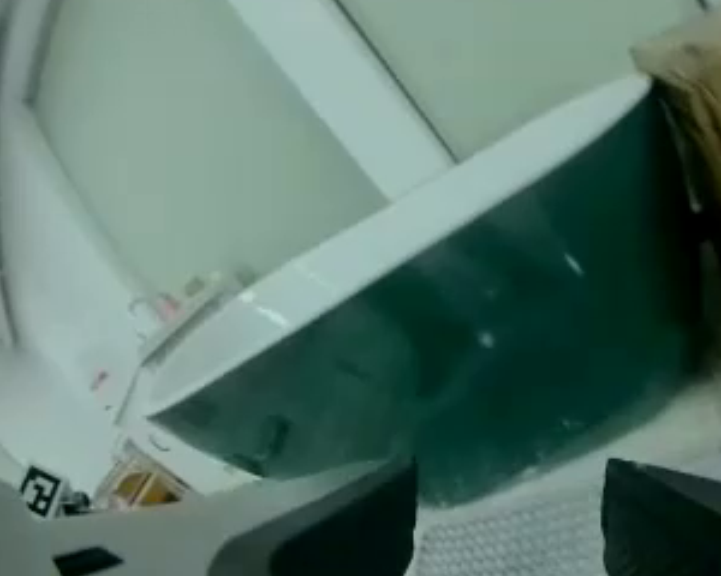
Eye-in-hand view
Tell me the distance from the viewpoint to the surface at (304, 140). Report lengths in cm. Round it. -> It's 126 centimeters away.
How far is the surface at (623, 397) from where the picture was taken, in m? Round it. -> It's about 0.45 meters away.
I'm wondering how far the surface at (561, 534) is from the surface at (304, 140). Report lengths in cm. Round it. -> The distance is about 131 centimeters.
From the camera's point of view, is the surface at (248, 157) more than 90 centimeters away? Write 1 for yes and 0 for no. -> 1
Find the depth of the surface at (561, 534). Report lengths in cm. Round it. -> About 47 centimeters from the camera.
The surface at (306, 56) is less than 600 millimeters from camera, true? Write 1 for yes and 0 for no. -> 0
